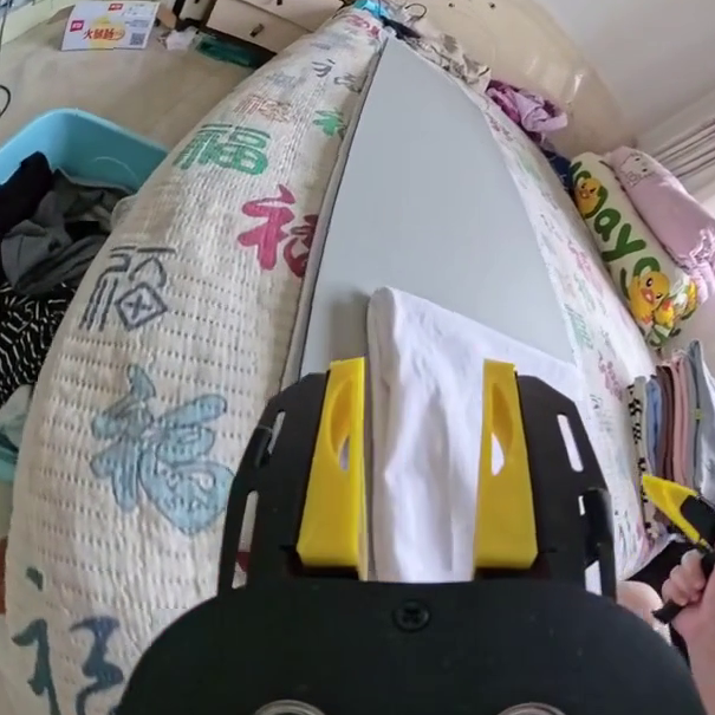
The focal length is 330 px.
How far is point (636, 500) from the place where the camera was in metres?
0.442

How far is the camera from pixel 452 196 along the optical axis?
0.428 m

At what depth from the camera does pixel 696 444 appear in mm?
437

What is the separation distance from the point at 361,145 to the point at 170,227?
10.25 inches

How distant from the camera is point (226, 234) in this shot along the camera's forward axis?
9.23 inches

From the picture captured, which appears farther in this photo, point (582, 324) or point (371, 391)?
point (582, 324)

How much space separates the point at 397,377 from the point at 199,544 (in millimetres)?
153

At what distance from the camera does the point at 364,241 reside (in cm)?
28.8

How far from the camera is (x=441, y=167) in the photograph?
460mm

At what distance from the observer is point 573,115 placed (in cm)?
138.1

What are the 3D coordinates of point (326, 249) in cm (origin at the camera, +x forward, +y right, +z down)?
(26.2, -2.7, -8.6)

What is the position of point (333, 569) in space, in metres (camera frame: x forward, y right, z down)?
(0.063, -0.007, 0.045)

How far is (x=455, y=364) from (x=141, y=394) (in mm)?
211

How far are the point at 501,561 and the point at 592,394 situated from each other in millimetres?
575

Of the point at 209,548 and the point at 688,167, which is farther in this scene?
the point at 688,167

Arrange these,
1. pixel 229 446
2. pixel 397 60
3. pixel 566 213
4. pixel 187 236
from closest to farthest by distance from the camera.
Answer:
1. pixel 229 446
2. pixel 187 236
3. pixel 397 60
4. pixel 566 213

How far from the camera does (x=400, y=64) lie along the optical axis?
2.181 feet

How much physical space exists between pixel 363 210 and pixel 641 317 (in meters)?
1.357

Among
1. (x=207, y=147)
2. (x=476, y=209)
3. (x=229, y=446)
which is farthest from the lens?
(x=476, y=209)

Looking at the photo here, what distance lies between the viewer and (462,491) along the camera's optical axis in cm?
20.9

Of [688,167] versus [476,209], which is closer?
[476,209]

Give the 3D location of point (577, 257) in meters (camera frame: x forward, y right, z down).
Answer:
(0.794, 0.628, -0.298)

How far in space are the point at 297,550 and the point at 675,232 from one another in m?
1.498
